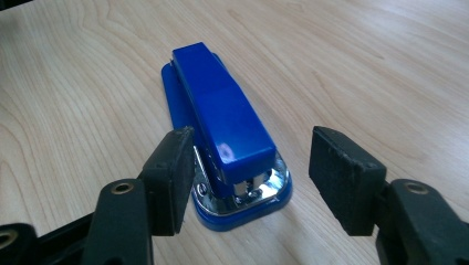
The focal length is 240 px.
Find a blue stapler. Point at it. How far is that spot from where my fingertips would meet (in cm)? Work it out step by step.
Where the fingertips would meet: pixel (252, 150), depth: about 11.2 cm
Blue stapler: pixel (228, 134), depth: about 10.3 cm
Ahead = object depth - fingertip depth = 10.3 - 11.2 = -0.9 cm
Right of the fingertips: about -1.1 cm
Down from the fingertips: about -0.8 cm
Straight-line distance = sqrt(ahead^2 + right^2 + down^2) = sqrt((-0.9)^2 + (-1.1)^2 + (-0.8)^2) = 1.6 cm
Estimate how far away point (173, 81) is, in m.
0.179
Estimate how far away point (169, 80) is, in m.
0.181
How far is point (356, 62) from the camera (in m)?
0.197
